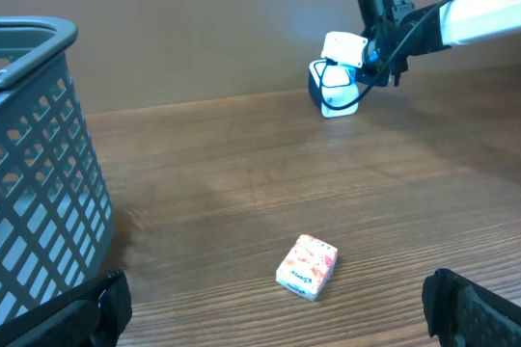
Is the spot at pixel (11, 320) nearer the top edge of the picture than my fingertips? no
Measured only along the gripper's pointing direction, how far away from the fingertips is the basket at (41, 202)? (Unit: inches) ~7 in
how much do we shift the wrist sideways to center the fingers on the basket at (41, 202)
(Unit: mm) 214 mm left
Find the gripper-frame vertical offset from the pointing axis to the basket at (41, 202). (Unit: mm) 72 mm down
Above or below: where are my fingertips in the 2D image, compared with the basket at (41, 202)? below
